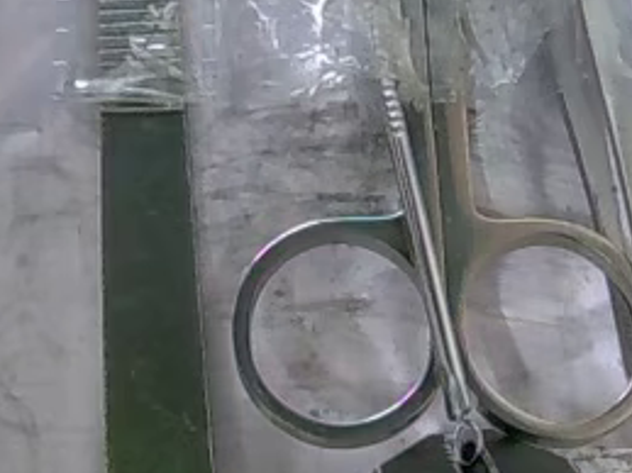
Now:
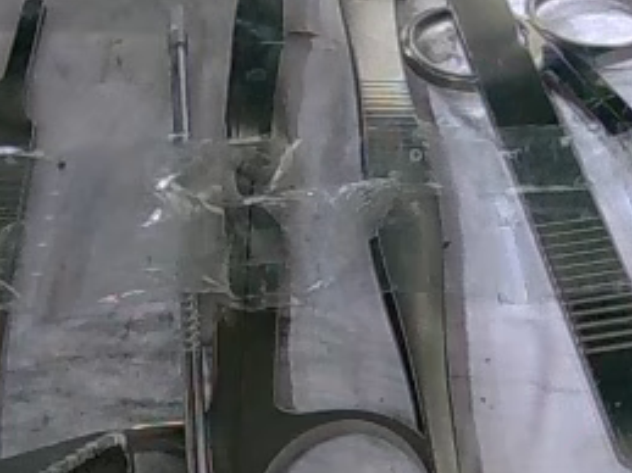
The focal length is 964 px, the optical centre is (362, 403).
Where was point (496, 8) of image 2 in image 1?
out of view
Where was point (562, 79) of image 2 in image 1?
out of view
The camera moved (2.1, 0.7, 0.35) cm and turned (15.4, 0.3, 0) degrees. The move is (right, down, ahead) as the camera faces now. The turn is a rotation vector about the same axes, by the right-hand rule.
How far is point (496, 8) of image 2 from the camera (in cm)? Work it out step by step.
Same point in image 1: out of view, so can't triangulate
Estimated depth ≈ 15.5 cm
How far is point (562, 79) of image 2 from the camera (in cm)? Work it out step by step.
Same point in image 1: out of view, so can't triangulate
Estimated depth ≈ 14.4 cm
